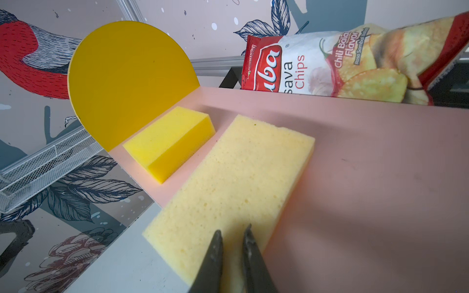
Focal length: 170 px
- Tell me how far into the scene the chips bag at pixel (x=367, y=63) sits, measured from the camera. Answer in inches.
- Looks like 6.9 inches.
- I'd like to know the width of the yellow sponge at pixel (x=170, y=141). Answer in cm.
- Probably around 8.4 centimeters.
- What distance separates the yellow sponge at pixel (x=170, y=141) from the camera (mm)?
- 175 millimeters or so.
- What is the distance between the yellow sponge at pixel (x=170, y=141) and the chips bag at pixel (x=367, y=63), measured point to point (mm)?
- approx 222 millimeters
